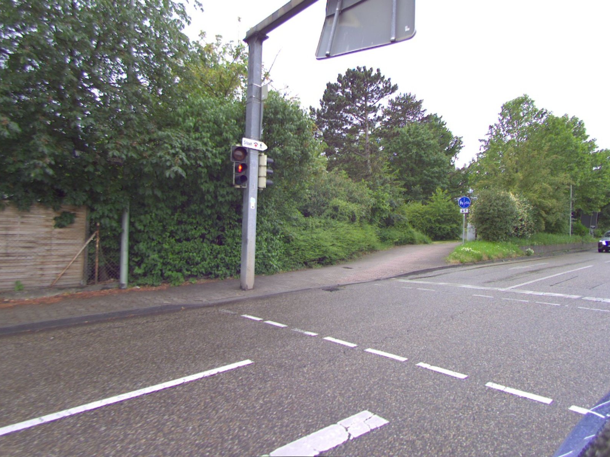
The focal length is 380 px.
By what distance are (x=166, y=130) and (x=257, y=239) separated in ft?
14.4

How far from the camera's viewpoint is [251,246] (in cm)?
1061

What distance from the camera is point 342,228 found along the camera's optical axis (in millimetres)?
16538

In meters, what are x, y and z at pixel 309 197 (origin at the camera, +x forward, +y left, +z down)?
(19.13, -0.19, -1.52)

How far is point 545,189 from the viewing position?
81.9ft

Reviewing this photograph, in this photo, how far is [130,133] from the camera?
757 cm

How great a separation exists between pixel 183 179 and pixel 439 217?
3287cm

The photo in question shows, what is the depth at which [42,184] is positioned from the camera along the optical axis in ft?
24.5

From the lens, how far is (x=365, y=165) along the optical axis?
3004 centimetres

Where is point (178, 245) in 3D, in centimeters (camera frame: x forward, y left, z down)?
(944, 317, 41)

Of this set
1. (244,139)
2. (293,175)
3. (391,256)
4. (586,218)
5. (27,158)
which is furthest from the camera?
(586,218)

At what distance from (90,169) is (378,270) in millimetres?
9158

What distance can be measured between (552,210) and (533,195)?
5.37 ft

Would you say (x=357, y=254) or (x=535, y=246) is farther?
(x=535, y=246)

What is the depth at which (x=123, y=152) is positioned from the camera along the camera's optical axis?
285 inches

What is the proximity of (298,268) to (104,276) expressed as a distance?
5.92m

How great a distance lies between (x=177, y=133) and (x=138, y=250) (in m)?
2.88

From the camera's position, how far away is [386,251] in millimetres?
22208

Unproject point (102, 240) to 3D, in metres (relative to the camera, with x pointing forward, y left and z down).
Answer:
(8.88, 4.80, 0.27)

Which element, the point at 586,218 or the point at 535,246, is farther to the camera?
the point at 586,218

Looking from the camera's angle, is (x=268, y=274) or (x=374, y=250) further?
(x=374, y=250)

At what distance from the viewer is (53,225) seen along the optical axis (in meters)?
7.89

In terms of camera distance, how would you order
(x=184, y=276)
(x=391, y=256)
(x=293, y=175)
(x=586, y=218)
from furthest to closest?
1. (x=586, y=218)
2. (x=391, y=256)
3. (x=293, y=175)
4. (x=184, y=276)
